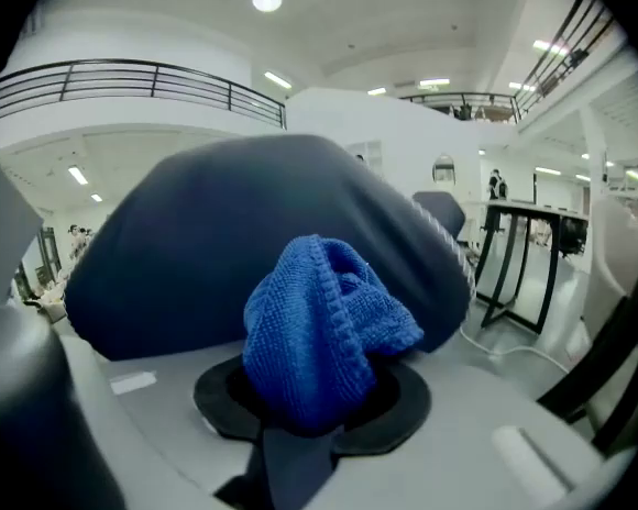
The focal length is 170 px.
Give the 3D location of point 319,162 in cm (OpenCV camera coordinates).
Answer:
(0.1, -10.6, 17.6)

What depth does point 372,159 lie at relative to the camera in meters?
2.63

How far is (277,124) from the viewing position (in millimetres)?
3507

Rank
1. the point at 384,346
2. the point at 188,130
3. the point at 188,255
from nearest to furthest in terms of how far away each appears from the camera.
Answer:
the point at 384,346 → the point at 188,255 → the point at 188,130

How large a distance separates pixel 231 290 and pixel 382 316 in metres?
0.14

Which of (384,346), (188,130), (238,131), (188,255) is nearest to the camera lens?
(384,346)

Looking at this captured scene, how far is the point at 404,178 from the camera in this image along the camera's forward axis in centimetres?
251.6

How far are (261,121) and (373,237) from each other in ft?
13.71

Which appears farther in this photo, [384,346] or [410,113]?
[410,113]

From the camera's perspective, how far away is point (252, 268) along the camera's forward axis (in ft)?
0.50

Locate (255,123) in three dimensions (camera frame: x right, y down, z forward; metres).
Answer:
(-1.307, -2.746, 2.825)

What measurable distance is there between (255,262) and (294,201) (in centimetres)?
7.2

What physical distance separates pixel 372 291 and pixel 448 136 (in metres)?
3.48

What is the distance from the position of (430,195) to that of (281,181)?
1298 mm

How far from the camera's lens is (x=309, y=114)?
299.9cm

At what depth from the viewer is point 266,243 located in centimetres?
15.6

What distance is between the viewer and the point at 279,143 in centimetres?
17.3

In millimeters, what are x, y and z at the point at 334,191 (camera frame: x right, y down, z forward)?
(17, -68, 172)

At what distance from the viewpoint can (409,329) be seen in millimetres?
72

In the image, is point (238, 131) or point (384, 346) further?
point (238, 131)

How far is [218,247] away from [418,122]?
137.15 inches

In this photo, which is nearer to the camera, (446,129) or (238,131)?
(446,129)

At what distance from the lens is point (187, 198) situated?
146 millimetres
